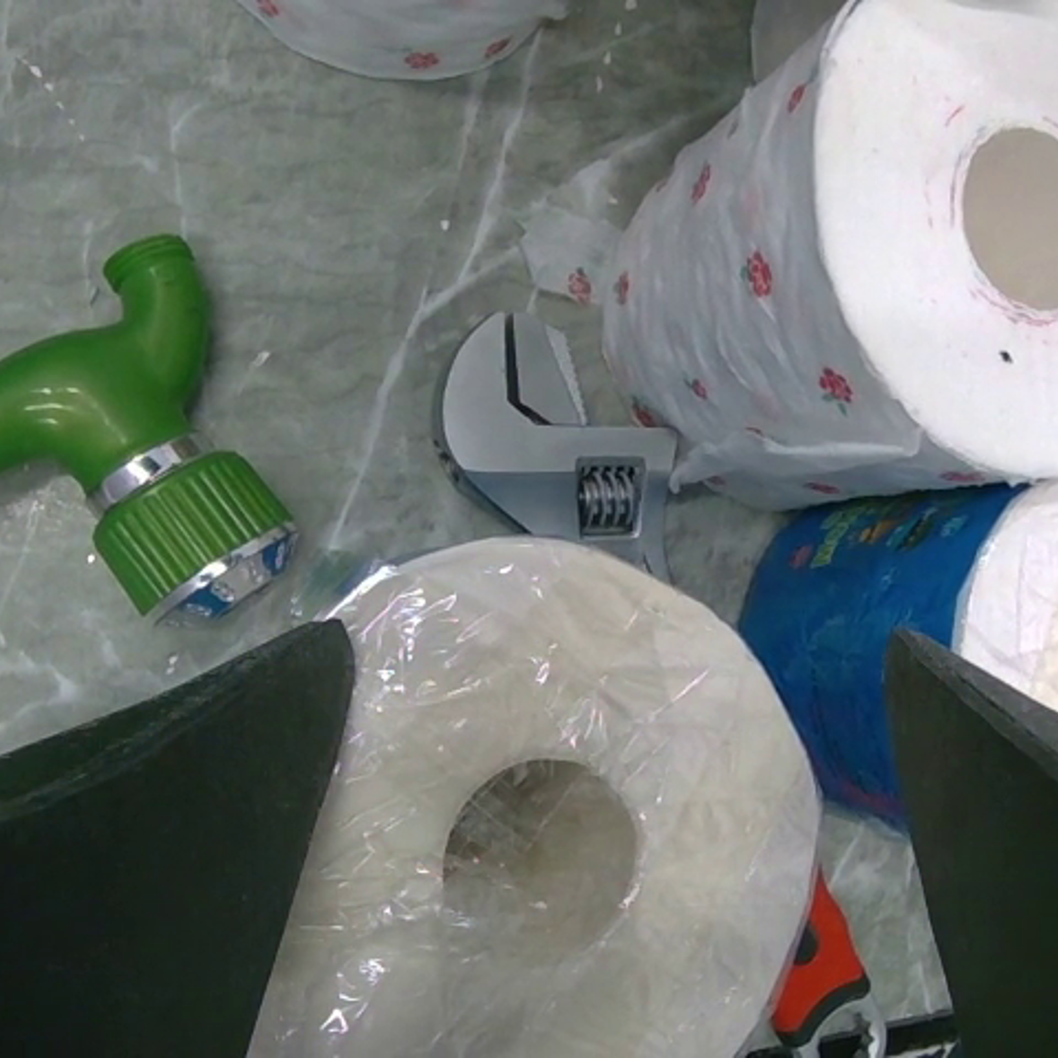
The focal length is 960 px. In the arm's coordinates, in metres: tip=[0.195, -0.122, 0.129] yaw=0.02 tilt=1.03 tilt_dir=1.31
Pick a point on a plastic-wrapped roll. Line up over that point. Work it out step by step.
Plastic-wrapped roll: at (455, 42)
Spot straight below the gripper: (570, 642)
Gap right in the image ≈ -0.006 m
Gap up in the image ≈ 0.154 m
Image right, in the arm's axes = (cos(yaw), sin(yaw)) = (cos(0.02), sin(0.02)) = (1.000, 0.020)
Image up, in the arm's axes = (-sin(yaw), cos(yaw)) = (-0.020, 1.000)
Move = gap right · image right + gap up · image up = -0.006 · (1.000, 0.020) + 0.154 · (-0.020, 1.000) = (-0.009, 0.154) m
New position = tip + move = (0.195, -0.122) + (-0.009, 0.154) = (0.186, 0.032) m
Length of the move = √((-0.009)² + 0.154²) = 0.154 m
Already lined up (within 0.02 m)? 0.154 ≥ 0.02, so no
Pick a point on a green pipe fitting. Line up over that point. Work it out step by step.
Green pipe fitting: at (78, 402)
Spot straight below the gripper: (570, 642)
Gap right in the image ≈ -0.086 m
Gap up in the image ≈ 0.049 m
Image right, in the arm's axes = (cos(yaw), sin(yaw)) = (cos(0.02), sin(0.02)) = (1.000, 0.020)
Image up, in the arm's axes = (-sin(yaw), cos(yaw)) = (-0.020, 1.000)
Move = gap right · image right + gap up · image up = -0.086 · (1.000, 0.020) + 0.049 · (-0.020, 1.000) = (-0.087, 0.047) m
New position = tip + move = (0.195, -0.122) + (-0.087, 0.047) = (0.108, -0.075) m
Length of the move = √((-0.087)² + 0.047²) = 0.099 m
Already lined up (within 0.02 m)? 0.099 ≥ 0.02, so no
